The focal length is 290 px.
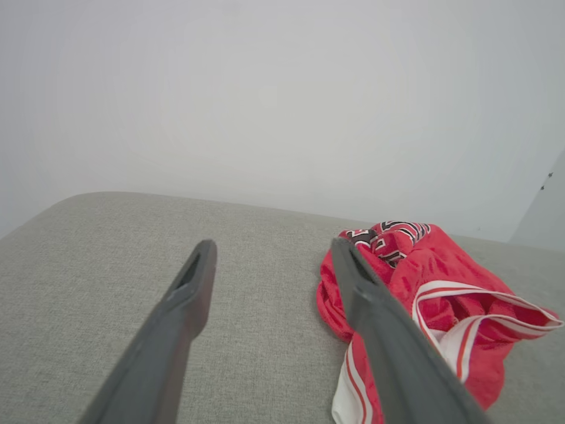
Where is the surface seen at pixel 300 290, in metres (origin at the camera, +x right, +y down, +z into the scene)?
(0.019, 0.085, 0.318)

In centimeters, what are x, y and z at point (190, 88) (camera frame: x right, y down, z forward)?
(-17.8, -24.0, 54.7)

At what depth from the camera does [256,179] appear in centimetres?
64.8

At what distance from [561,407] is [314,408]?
0.223 metres

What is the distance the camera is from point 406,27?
0.528m

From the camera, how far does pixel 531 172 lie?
0.698 metres

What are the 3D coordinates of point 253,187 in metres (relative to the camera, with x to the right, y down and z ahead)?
(-0.065, -0.055, 0.657)

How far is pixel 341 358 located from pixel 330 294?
58 mm

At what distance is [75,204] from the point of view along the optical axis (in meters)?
0.450

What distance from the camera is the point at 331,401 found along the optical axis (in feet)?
0.747

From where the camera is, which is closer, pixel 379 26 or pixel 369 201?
pixel 379 26

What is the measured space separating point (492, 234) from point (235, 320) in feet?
2.574

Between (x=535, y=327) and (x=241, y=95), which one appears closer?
(x=535, y=327)

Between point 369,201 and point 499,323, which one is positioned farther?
point 369,201

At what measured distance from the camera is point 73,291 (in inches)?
10.97

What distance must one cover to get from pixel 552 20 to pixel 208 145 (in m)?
0.742

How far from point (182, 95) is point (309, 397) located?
21.24 inches

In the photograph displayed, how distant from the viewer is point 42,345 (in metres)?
0.230

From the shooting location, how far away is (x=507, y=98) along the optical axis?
0.609 metres

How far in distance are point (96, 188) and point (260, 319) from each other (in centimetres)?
54.4

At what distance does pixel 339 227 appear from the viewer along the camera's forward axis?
1.502ft
